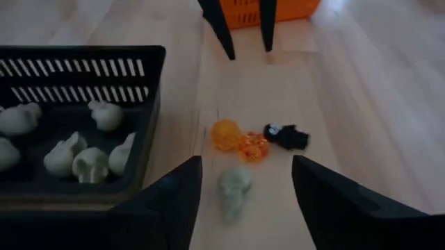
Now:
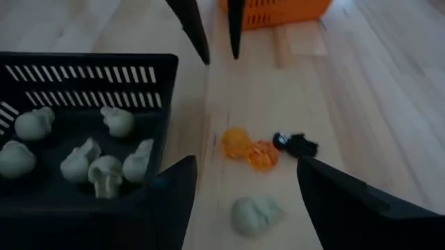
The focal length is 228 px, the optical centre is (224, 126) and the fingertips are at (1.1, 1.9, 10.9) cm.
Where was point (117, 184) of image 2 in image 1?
[103, 176]
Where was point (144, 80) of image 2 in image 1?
[132, 74]
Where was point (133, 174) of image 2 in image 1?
[119, 165]
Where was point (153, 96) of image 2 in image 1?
[141, 90]
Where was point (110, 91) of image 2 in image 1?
[99, 85]
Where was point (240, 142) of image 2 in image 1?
[230, 133]
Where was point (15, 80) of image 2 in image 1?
[1, 75]
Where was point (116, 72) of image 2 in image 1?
[104, 65]
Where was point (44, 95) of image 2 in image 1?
[30, 91]
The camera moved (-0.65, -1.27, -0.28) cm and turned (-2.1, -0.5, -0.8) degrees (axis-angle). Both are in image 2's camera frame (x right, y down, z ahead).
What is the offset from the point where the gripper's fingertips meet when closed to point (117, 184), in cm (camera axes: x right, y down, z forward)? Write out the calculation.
Match in image 1: (103, 176)
Lens distortion: small
With the camera's turn undone = (103, 176) rotated by (2.1, 0.5, 0.8) degrees = (106, 165)
Parallax in y = 165 - 184 = -19 px
Pixels from centre = 165 - 126 = 39 px
Depth = (focal length · move down - pixels from centre · move ahead) / parallax = (228 · (-1.27) - 39 · (-0.28)) / (-19) = (-289.56 - (-10.92)) / (-19) = -278.64 / (-19) = 14.7 cm
Right of the camera = (x - centre x) · depth / focal length = (117 - 224) · 14.7 / 228 = -6.9 cm
Down from the camera = (y - centre y) · depth / focal length = (184 - 126) · 14.7 / 228 = 3.7 cm
Offset = (right, down, depth) - fingertips = (-6.9, 3.7, 14.7) - (1.1, 1.9, 10.9) = (-8.0, 1.8, 3.8) cm
Would the fingertips close on that exact spot? no
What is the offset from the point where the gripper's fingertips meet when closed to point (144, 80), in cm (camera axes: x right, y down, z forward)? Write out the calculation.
Match in image 1: (132, 74)
Lens distortion: small
With the camera's turn undone = (132, 74) rotated by (2.1, 0.5, 0.8) degrees = (134, 64)
Parallax in y = 64 - 80 = -16 px
Pixels from centre = 64 - 126 = -62 px
Depth = (focal length · move down - pixels from centre · move ahead) / parallax = (228 · (-1.27) - (-62) · (-0.28)) / (-16) = (-289.56 - 17.36) / (-16) = -306.92 / (-16) = 19.2 cm
Right of the camera = (x - centre x) · depth / focal length = (144 - 224) · 19.2 / 228 = -6.7 cm
Down from the camera = (y - centre y) · depth / focal length = (80 - 126) · 19.2 / 228 = -3.9 cm
Offset = (right, down, depth) - fingertips = (-6.7, -3.9, 19.2) - (1.1, 1.9, 10.9) = (-7.8, -5.8, 8.3) cm
Would the fingertips close on that exact spot? no
